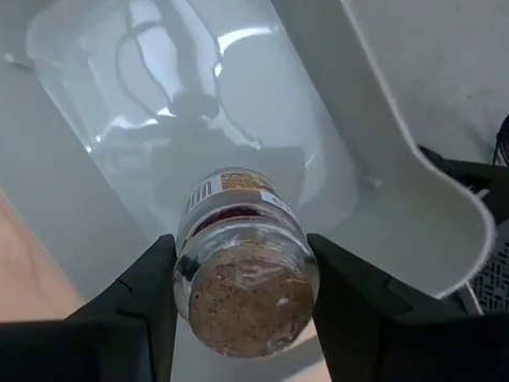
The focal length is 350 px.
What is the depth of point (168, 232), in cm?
19.3
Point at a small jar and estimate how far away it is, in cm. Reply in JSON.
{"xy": [245, 271], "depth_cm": 7.7}
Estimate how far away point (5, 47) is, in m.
0.167
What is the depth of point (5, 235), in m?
0.191
